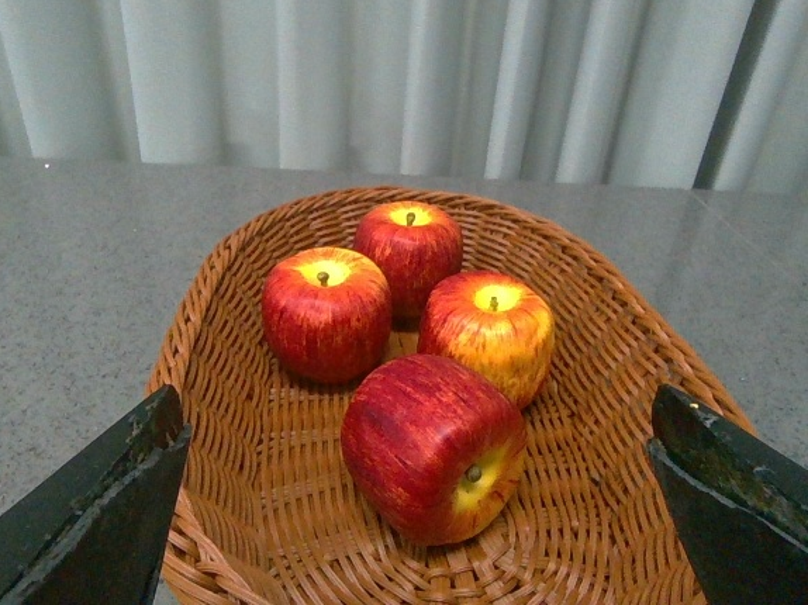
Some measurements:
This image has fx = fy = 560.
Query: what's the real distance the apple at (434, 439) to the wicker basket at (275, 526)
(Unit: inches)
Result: 3.4 in
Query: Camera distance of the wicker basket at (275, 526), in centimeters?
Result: 23.3 cm
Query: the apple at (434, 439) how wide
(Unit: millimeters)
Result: 76 mm
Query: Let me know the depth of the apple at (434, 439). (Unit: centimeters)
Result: 19.6 cm
